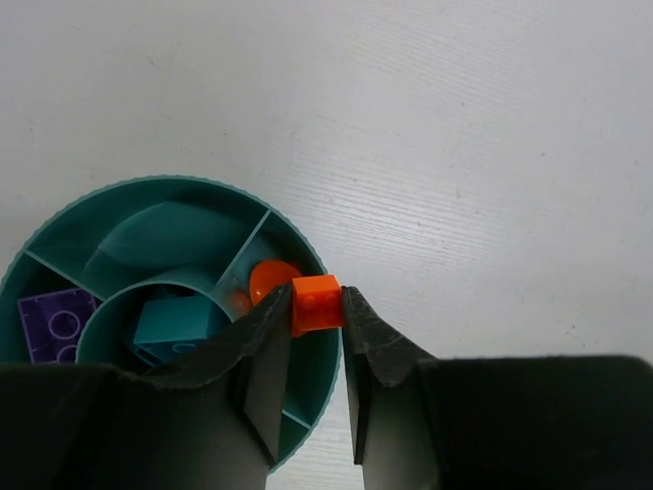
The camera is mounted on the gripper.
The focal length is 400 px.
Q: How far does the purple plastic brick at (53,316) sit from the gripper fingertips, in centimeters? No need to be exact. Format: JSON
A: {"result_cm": 12}
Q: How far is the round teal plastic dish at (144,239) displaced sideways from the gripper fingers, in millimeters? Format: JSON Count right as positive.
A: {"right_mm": -103}
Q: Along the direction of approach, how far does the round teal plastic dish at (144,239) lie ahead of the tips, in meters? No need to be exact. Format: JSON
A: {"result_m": 0.07}
